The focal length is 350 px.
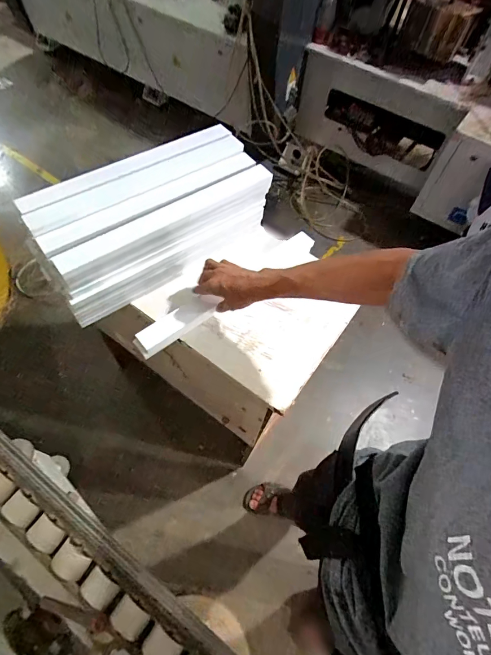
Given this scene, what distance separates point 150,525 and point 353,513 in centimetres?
96.7

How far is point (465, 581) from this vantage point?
0.681ft

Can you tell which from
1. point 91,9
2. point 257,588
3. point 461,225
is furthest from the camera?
point 91,9

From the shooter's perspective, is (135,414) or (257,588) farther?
(135,414)

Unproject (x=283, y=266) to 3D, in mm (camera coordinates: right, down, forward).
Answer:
(94, -152, 865)

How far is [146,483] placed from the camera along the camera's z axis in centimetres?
122.6

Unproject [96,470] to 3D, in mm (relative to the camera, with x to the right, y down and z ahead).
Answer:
(-523, 501, 1223)

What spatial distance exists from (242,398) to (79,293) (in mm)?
356

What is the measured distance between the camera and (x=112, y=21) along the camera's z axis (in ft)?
6.22

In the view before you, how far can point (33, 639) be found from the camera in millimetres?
488

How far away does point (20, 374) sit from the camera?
4.686ft

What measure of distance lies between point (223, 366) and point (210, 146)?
0.45m

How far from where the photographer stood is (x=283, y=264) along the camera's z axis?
86.3 cm

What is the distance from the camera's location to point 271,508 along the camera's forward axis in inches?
46.73

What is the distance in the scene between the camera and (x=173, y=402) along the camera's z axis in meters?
1.29

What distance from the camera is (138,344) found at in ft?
2.07

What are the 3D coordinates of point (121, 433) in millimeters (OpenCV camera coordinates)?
(-455, 387, 1277)

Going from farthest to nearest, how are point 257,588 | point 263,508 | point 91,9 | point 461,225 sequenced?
point 91,9
point 461,225
point 263,508
point 257,588

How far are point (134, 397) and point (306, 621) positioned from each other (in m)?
0.89

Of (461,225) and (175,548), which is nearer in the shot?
(175,548)

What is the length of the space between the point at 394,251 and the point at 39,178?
2366 mm

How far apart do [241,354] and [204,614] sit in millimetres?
871

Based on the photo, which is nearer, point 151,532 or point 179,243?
point 179,243
